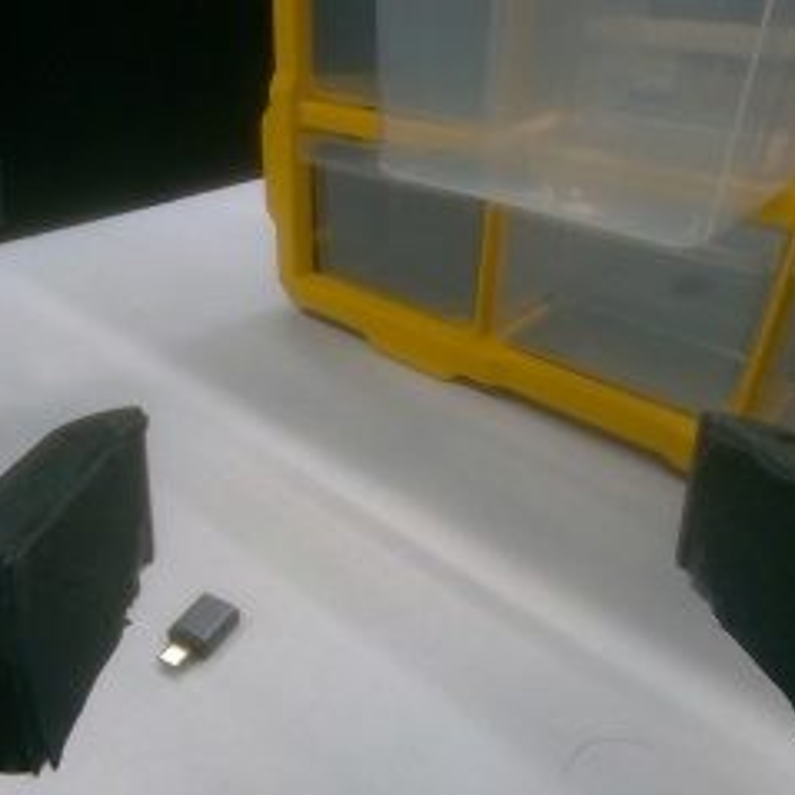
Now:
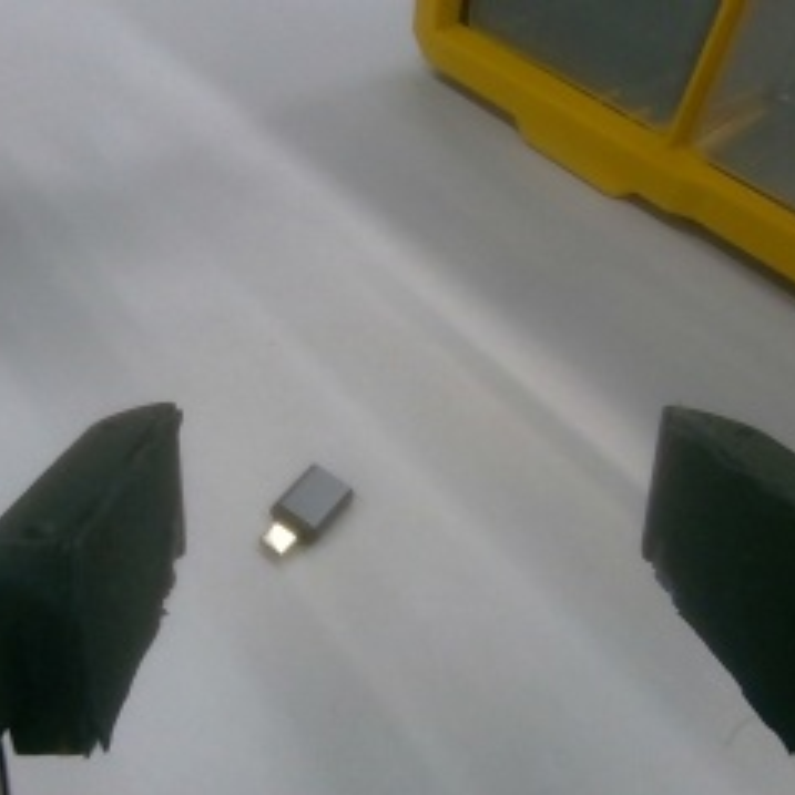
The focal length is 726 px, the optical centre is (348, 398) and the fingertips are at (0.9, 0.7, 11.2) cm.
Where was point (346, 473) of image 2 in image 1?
[233, 598]
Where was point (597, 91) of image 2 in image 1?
[422, 307]
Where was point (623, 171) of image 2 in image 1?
[448, 360]
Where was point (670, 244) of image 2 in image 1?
[493, 410]
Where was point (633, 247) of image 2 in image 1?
[465, 414]
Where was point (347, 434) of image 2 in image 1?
[234, 569]
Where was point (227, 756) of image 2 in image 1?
out of view
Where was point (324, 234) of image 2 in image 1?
[214, 428]
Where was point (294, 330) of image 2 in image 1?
[188, 498]
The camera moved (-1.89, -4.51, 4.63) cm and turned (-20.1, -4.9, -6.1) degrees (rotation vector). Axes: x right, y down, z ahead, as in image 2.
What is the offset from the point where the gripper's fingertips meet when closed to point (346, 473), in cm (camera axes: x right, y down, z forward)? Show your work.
Same point in image 1: (233, 598)
Lens distortion: small
Without the rotation = (233, 598) rotated by (20.1, 4.9, 6.1) degrees = (293, 328)
Parallax in y = 328 - 473 = -145 px
Pixels from centre = 328 - 398 = -70 px
Depth = (focal length * move down - pixels from centre * move ahead) / parallax = (726 * (-4.51) - (-70) * 4.63) / (-145) = (-3274.26 - (-324.1)) / (-145) = -2950.16 / (-145) = 20.3 cm
Right of the camera = (x - centre x) * depth / focal length = (346 - 348) * 20.3 / 726 = -0.1 cm
Down from the camera = (y - centre y) * depth / focal length = (473 - 398) * 20.3 / 726 = 2.1 cm
From the fingertips = (right, down, depth) - fingertips = (-0.1, 2.1, 20.3) - (0.9, 0.7, 11.2) = (-1.0, 1.4, 9.1) cm
Would closing now pinch that exact spot? no
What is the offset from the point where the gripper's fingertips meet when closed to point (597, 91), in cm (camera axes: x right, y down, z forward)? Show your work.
Same point in image 1: (422, 307)
Lens distortion: small
Without the rotation = (422, 307) rotated by (20.1, 4.9, 6.1) degrees = (524, 35)
Parallax in x = 524 - 597 = -73 px
Pixels from centre = 524 - 348 = 176 px
Depth = (focal length * move right - pixels from centre * move ahead) / parallax = (726 * (-1.89) - 176 * 4.63) / (-73) = (-1372.14 - 814.88) / (-73) = -2187.02 / (-73) = 30.0 cm
Right of the camera ≈ 10.3 cm
Down from the camera ≈ -12.8 cm
From the fingertips = (right, down, depth) - fingertips = (10.3, -12.8, 30.0) - (0.9, 0.7, 11.2) = (9.4, -13.5, 18.8) cm
Would closing now pinch that exact spot? no
